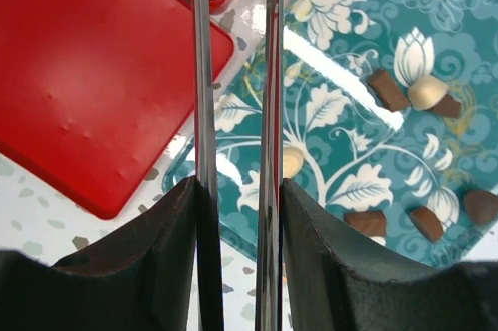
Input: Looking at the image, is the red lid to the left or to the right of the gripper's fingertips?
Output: Left.
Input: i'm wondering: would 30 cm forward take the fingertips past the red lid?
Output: Yes.
